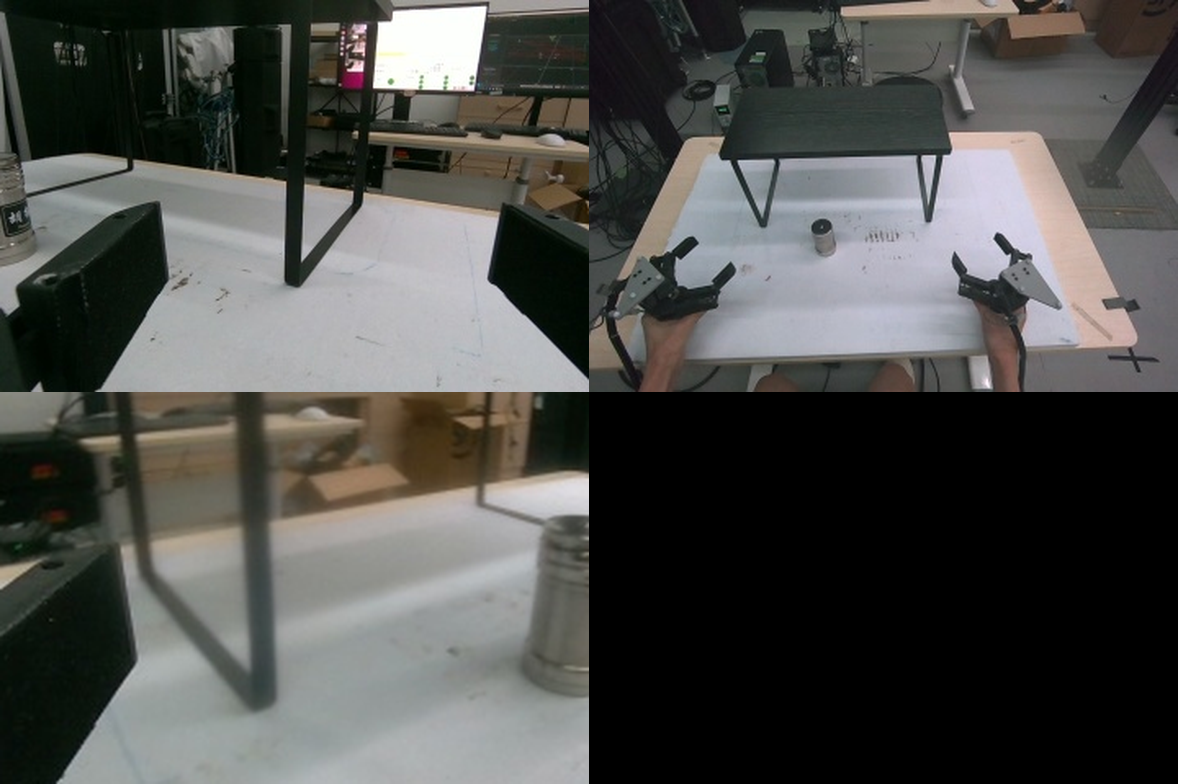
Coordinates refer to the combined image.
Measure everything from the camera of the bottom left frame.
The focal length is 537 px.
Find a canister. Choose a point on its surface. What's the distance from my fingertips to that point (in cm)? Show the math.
Where the fingertips would meet: pixel (384, 579), depth ~ 11.4 cm
Canister: pixel (580, 605), depth ~ 24.1 cm
Ahead = object depth - fingertip depth = 24.1 - 11.4 = 12.7 cm
Right of the fingertips ~ 9.9 cm
Down from the fingertips ~ 2.0 cm
Distance = sqrt(ahead**2 + right**2 + down**2) = sqrt(12.7**2 + 9.9**2 + 2.0**2) = 16.2 cm
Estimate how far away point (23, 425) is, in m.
2.637
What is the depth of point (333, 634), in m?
0.309
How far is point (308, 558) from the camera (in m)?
0.427
